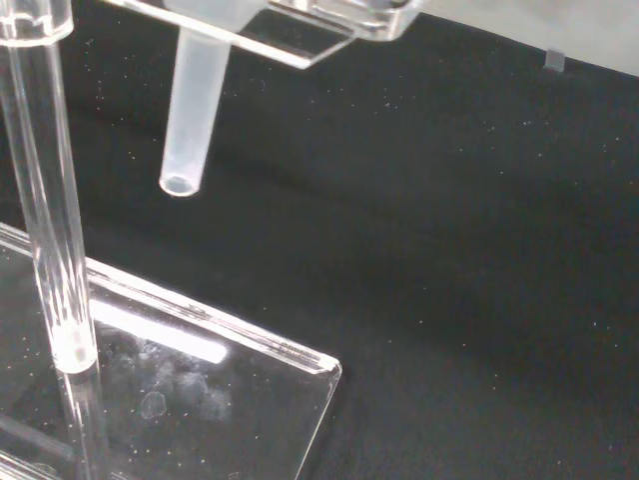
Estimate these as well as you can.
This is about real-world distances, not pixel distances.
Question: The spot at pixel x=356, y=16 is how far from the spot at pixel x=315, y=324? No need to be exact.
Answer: approx. 0.21 metres

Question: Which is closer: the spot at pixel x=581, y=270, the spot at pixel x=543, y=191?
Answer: the spot at pixel x=581, y=270

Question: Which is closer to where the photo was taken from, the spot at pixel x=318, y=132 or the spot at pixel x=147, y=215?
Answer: the spot at pixel x=147, y=215

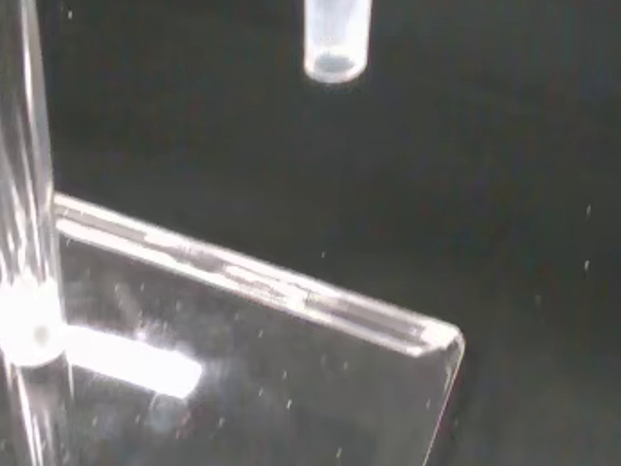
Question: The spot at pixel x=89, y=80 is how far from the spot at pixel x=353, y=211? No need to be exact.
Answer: approx. 0.10 metres

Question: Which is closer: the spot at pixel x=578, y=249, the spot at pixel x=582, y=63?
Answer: the spot at pixel x=578, y=249

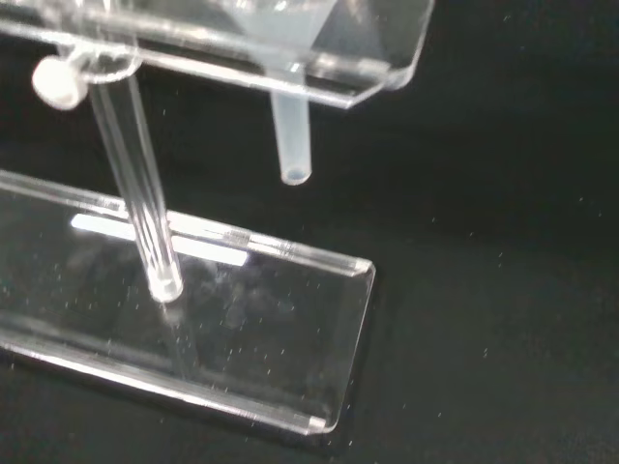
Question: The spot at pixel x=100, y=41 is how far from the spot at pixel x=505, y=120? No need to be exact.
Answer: approx. 0.32 metres

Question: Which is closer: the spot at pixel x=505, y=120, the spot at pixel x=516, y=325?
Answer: the spot at pixel x=516, y=325

